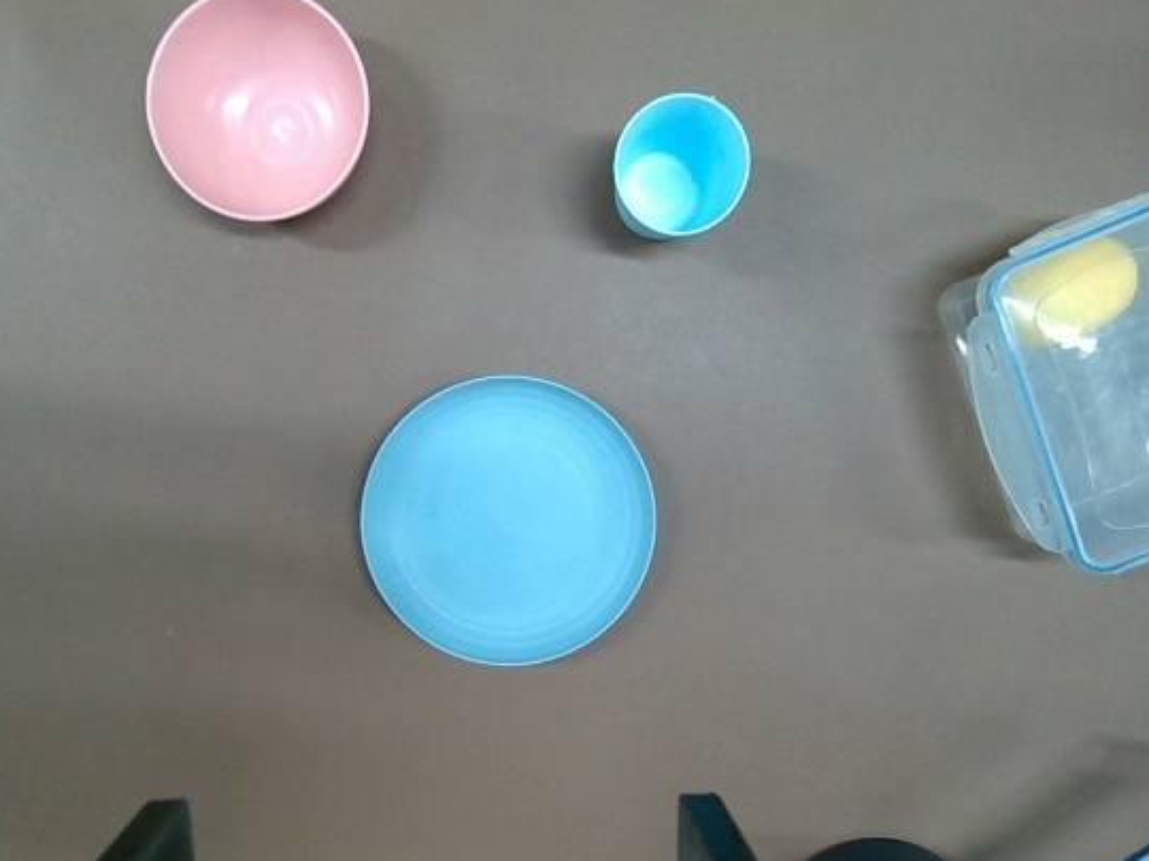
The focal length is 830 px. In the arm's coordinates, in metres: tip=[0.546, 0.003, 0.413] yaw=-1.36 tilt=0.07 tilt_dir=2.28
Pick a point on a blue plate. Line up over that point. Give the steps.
Blue plate: pixel (509, 515)
Where the gripper would land: (506, 505)
Error right in the picture ≈ 0.001 m
Error up in the picture ≈ -0.007 m
Picture right, in the arm's axes = (cos(yaw), sin(yaw)) = (cos(-1.36), sin(-1.36)) = (0.209, -0.978)
Picture up, in the arm's axes = (-sin(yaw), cos(yaw)) = (0.978, 0.209)
Move = error right · picture right + error up · picture up = 0.001 · (0.209, -0.978) + (-0.007) · (0.978, 0.209) = (-0.007, -0.002) m
New position = tip + move = (0.546, 0.003) + (-0.007, -0.002) = (0.539, 0.001) m
Length of the move = √((-0.007)² + (-0.002)²) = 0.007 m
Lined up before moving (within 0.02 m)? 0.007 < 0.02, so yes
